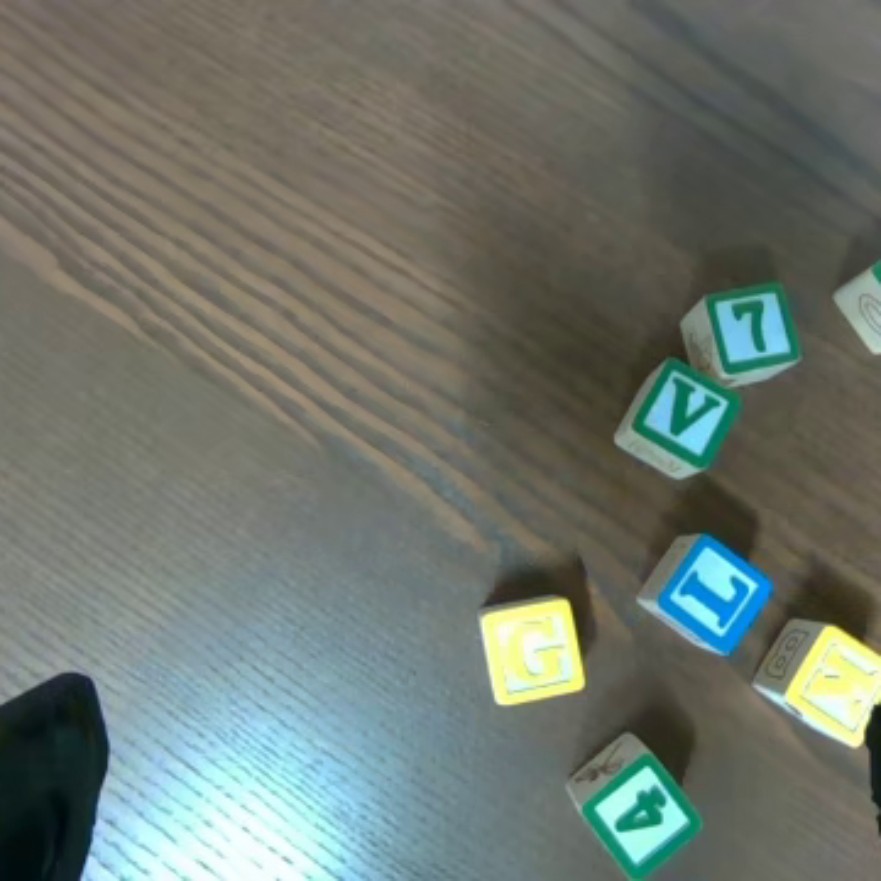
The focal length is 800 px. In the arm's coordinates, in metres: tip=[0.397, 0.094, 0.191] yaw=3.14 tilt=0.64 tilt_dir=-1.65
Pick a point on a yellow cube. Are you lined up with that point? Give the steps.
Yellow cube: at (527, 627)
Going straight down, the gripper lands at: (443, 629)
Error right in the image ≈ 0.027 m
Error up in the image ≈ 0.003 m
Image right, in the arm's axes = (cos(yaw), sin(yaw)) = (cos(3.14), sin(3.14)) = (-1.000, 0.002)
Image up, in the arm's axes = (-sin(yaw), cos(yaw)) = (-0.002, -1.000)
Move = error right × image right + error up × image up = 0.027 × (-1.000, 0.002) + 0.003 × (-0.002, -1.000) = (-0.027, -0.003) m
New position = tip + move = (0.397, 0.094) + (-0.027, -0.003) = (0.370, 0.091) m
Distance to move = √((-0.027)² + (-0.003)²) = 0.027 m
Lined up (within 0.02 m)? 0.027 ≥ 0.02, so no
